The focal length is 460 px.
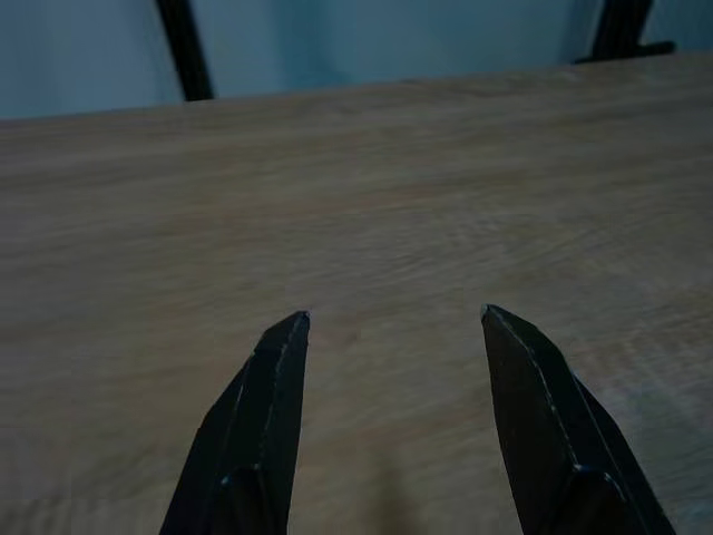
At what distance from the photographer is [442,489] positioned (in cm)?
18.3

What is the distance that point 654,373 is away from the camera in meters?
0.22

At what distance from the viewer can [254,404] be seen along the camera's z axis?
0.07m

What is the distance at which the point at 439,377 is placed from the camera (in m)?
0.22

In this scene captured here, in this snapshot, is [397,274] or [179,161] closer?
[397,274]

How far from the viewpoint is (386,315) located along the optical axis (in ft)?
0.84

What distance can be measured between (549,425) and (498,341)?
0.03 metres

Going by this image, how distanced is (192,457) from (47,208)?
35.1 cm

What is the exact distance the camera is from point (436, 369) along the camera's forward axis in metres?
0.23

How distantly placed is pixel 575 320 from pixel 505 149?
200 millimetres

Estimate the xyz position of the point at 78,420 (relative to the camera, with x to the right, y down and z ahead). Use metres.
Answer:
(-0.128, 0.070, 0.209)

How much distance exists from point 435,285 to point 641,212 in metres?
0.17

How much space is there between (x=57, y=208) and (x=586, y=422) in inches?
15.04

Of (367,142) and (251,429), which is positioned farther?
(367,142)

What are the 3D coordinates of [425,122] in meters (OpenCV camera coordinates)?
(0.066, -0.142, 0.442)

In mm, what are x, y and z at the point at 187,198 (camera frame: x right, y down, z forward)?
(-130, -53, 350)

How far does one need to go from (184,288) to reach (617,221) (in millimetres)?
295

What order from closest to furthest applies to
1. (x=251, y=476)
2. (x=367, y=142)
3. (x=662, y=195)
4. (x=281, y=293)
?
(x=251, y=476), (x=281, y=293), (x=662, y=195), (x=367, y=142)

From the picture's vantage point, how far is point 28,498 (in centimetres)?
18.3

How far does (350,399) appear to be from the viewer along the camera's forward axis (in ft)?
0.71

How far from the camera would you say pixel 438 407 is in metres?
0.21

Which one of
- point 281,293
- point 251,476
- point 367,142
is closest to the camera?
point 251,476

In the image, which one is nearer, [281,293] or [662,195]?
[281,293]
